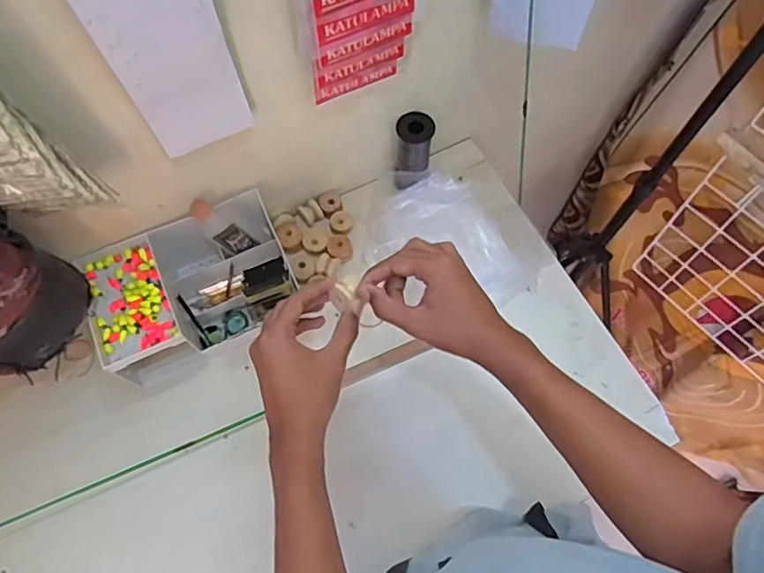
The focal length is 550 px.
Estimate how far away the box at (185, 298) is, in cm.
69.2
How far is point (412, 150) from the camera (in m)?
0.716
